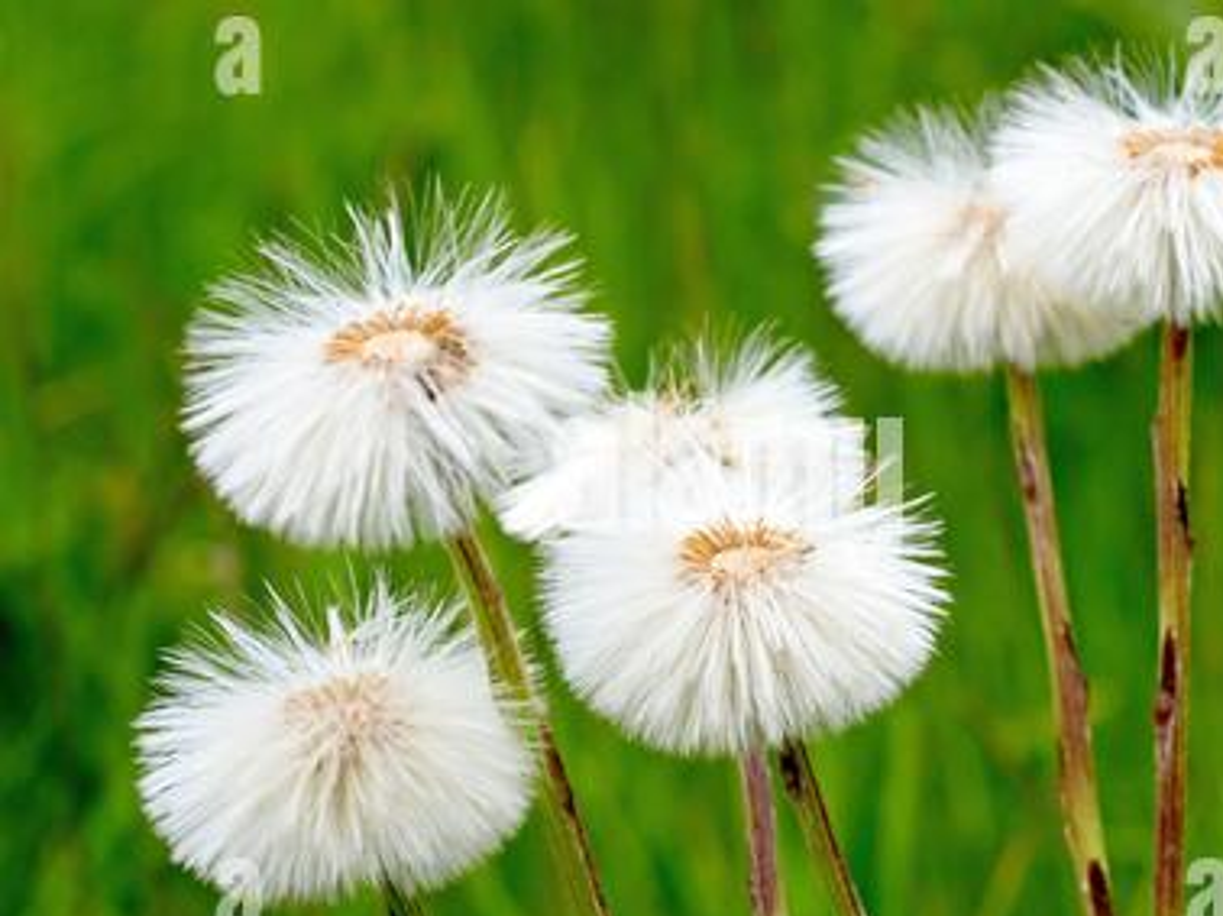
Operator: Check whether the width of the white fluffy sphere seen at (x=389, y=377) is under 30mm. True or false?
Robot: false
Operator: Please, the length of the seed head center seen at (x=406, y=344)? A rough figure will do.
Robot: 15mm
